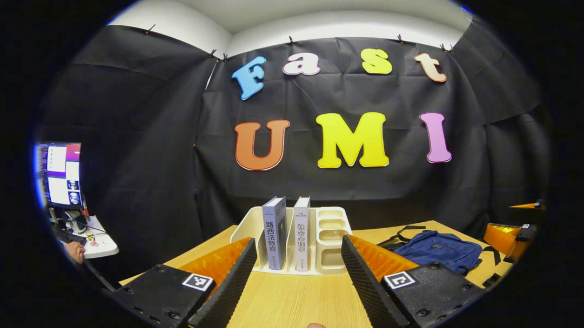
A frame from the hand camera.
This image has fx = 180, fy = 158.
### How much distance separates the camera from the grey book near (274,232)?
418 millimeters.

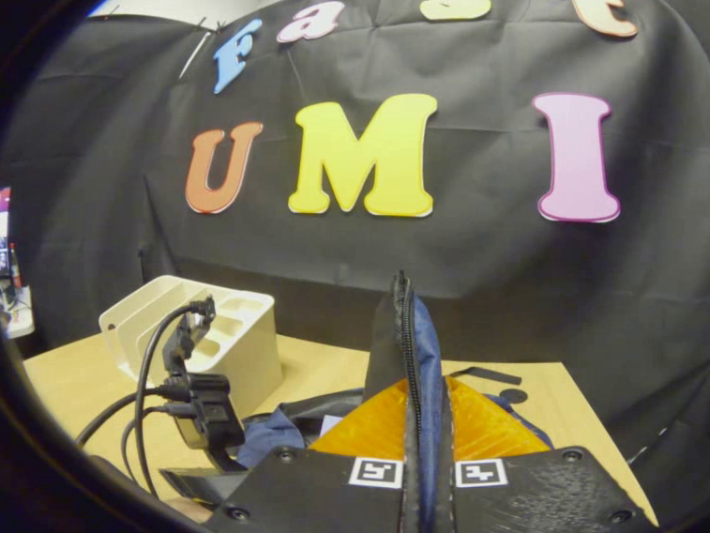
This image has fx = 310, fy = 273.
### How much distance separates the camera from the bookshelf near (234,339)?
425 millimeters.

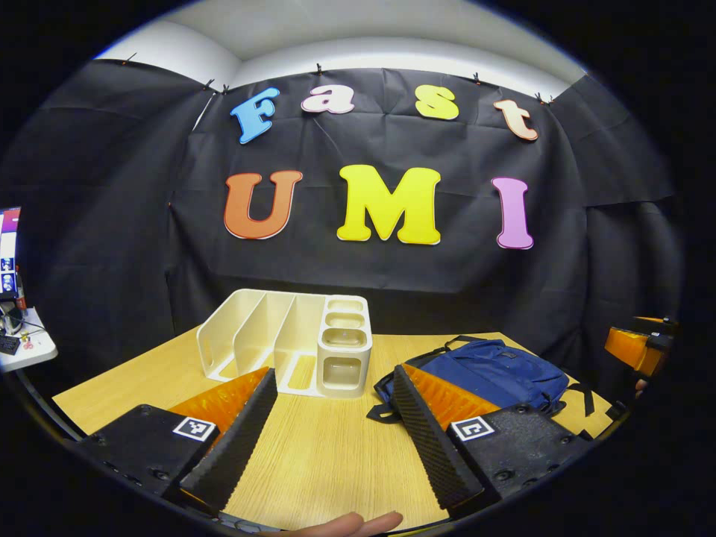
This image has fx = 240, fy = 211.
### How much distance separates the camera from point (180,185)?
736 millimeters.

